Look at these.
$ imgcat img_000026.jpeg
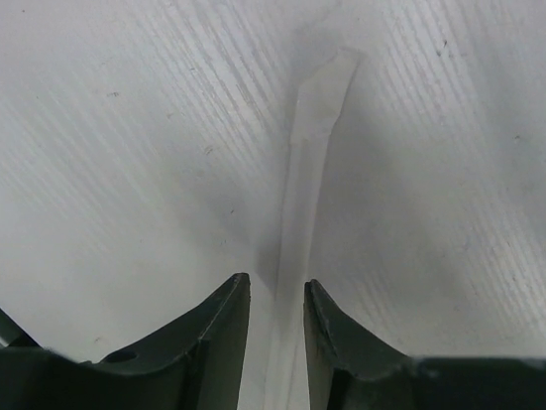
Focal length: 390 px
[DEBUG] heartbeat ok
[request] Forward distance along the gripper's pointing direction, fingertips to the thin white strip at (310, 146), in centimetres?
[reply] 3.1 cm
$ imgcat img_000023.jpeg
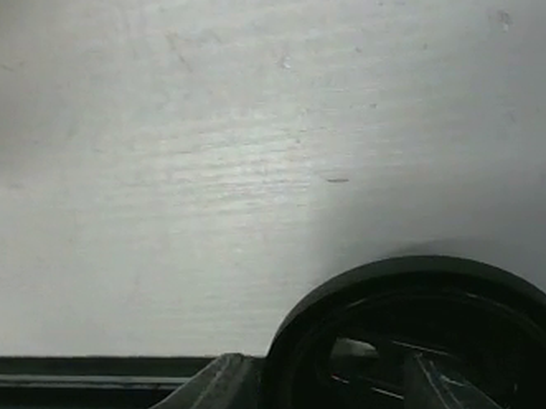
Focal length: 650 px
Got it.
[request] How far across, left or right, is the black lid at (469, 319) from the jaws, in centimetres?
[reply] Right by 3.7 cm
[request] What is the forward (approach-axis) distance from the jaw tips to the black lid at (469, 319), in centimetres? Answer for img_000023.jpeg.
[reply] 1.2 cm
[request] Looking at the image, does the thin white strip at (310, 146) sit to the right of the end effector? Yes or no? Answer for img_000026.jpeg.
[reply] Yes
